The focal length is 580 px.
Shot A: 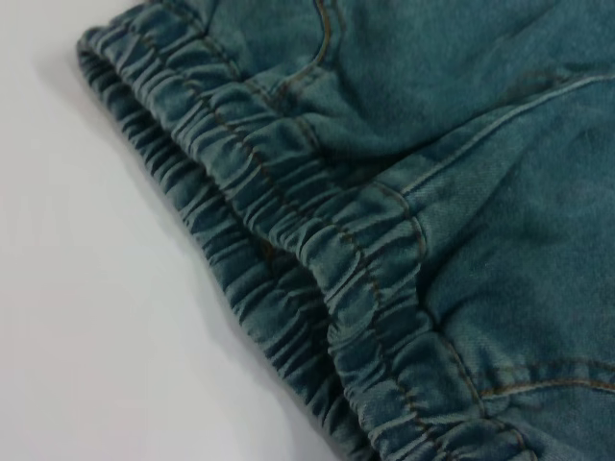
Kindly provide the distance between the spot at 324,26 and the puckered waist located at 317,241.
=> 4.3in.
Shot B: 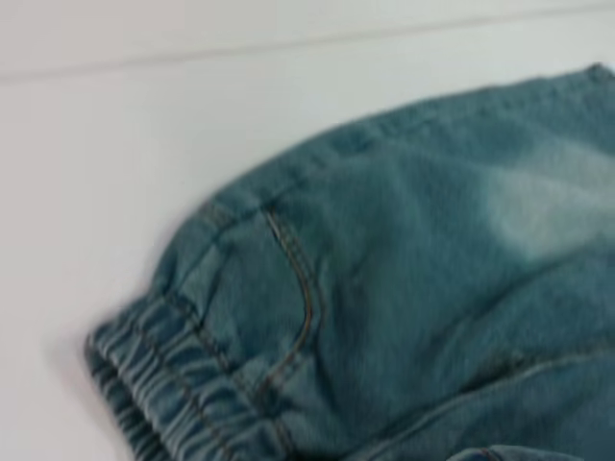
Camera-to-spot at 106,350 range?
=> 9.7in.
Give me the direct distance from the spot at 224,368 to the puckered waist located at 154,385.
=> 1.2in.
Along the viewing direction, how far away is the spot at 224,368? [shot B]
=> 10.3in.
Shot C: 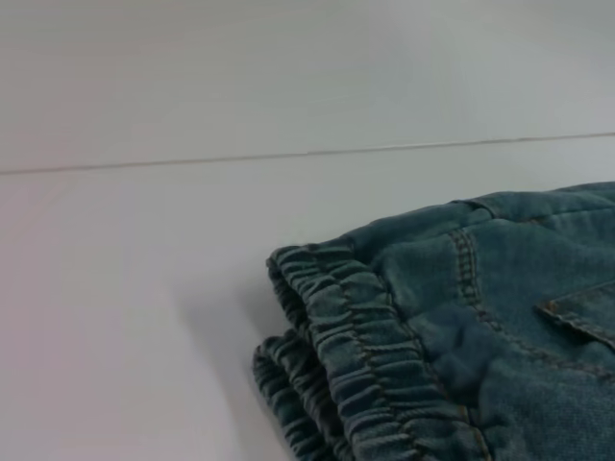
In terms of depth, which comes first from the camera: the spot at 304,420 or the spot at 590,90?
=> The spot at 304,420.
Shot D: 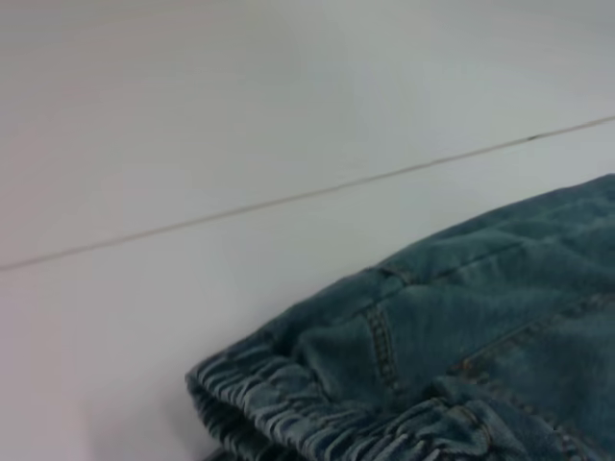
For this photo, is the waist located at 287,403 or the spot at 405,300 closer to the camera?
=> The waist located at 287,403.
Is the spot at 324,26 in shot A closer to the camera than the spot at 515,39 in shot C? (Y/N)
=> Y.
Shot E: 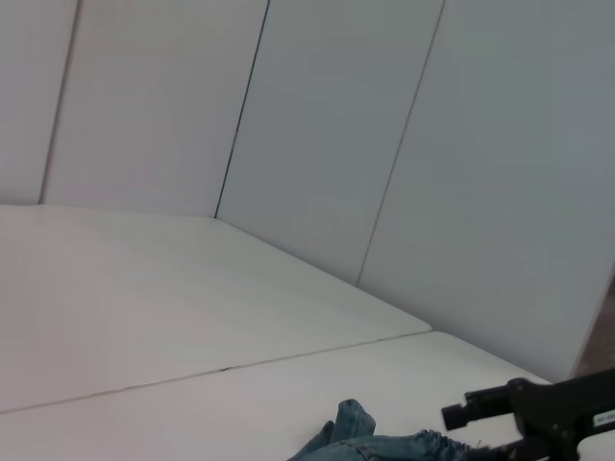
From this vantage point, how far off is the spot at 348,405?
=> 21.5in.
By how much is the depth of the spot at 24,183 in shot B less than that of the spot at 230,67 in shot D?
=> 11.2in.
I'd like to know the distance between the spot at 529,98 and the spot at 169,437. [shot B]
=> 15.1in.
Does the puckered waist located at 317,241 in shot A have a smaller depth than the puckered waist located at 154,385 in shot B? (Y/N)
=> Y.
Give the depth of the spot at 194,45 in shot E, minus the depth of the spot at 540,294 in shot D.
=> 30.6in.
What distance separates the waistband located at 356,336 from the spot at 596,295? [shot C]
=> 5.6in.
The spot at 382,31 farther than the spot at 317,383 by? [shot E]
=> 17.7in.
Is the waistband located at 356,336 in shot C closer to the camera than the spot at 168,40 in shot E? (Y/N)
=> Y.
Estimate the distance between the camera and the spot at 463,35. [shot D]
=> 28.6in.
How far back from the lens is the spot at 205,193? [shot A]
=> 8.7in.
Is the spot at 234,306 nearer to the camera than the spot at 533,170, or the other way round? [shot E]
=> The spot at 234,306.
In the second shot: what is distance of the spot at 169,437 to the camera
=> 9.4in.
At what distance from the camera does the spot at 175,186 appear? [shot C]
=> 13.6in.
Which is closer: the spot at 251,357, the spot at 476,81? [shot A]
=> The spot at 251,357.
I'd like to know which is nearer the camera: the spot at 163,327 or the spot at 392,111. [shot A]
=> The spot at 163,327.
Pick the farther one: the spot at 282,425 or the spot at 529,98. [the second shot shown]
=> The spot at 529,98.
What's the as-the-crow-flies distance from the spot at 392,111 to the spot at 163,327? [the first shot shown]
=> 4.8in.
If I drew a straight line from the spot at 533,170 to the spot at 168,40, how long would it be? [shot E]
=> 26.6in.
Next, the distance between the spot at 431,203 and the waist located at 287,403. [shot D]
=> 9.2in.
